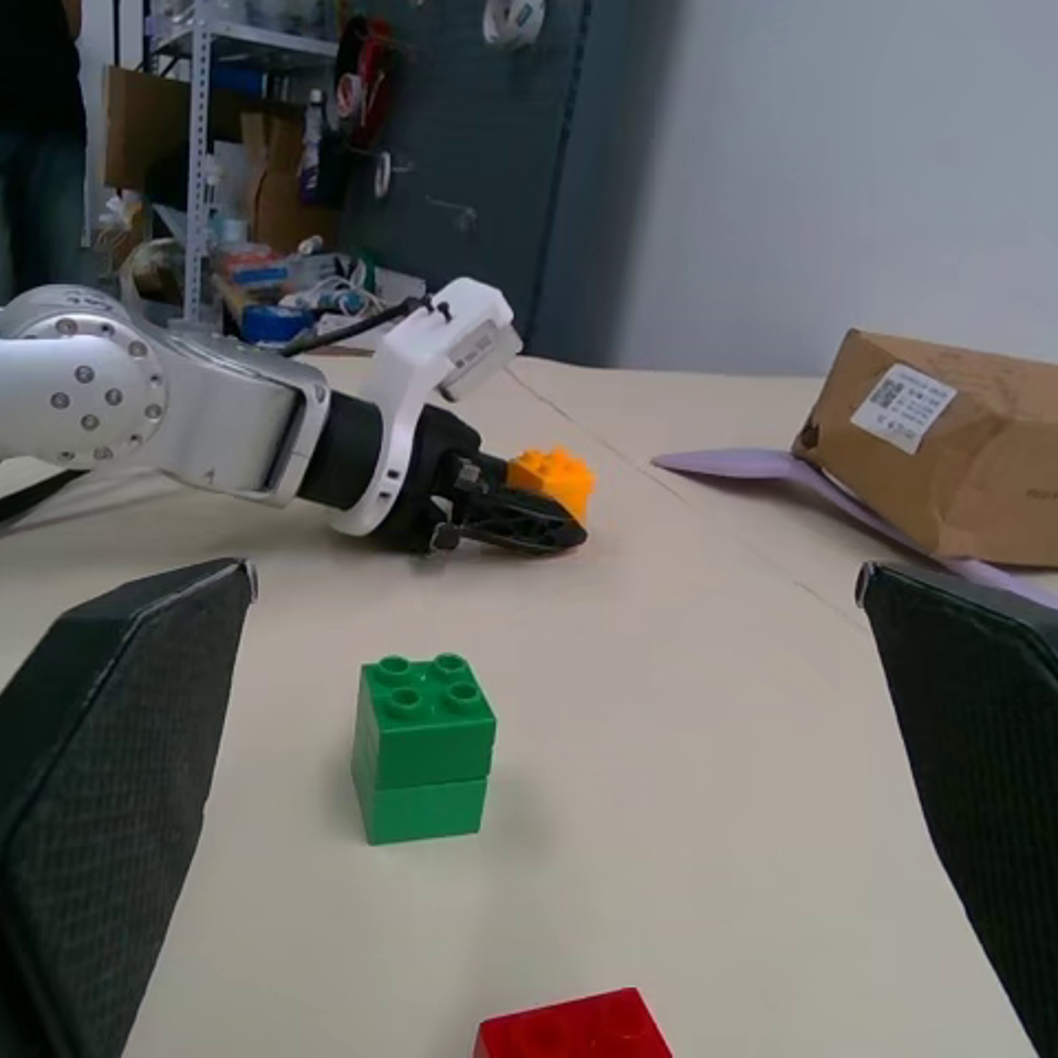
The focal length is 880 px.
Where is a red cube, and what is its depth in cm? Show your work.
Pixel: (600, 1026)
Opposite edges: (483, 1022), (655, 1022)
Size in the image = 655 - 483 = 172 px
Physical size ≈ 3.0 cm
Distance from the camera = focal length * physical size / size in the image = 880 * 3.0 / 172 = 15.3 cm
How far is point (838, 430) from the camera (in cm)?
50.9
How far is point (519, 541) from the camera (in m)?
0.385
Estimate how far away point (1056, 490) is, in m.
0.475
